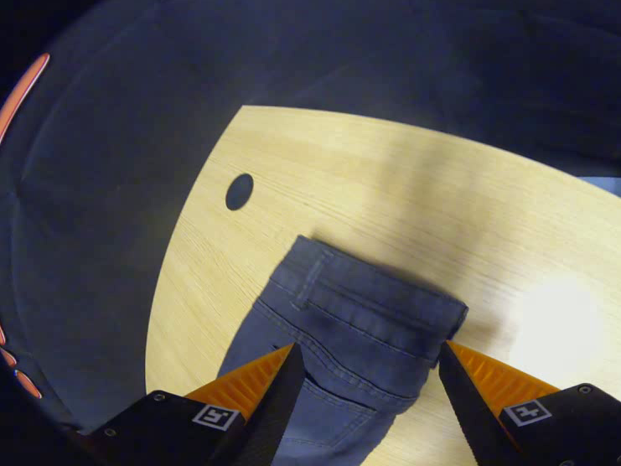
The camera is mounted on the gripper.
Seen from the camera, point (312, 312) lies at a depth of 22.6 centimetres.
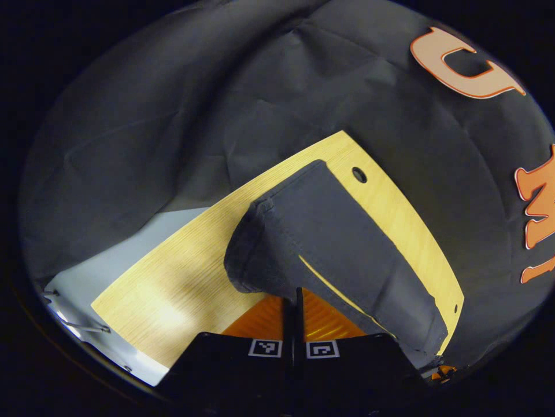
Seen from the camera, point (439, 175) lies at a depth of 39.2 centimetres.
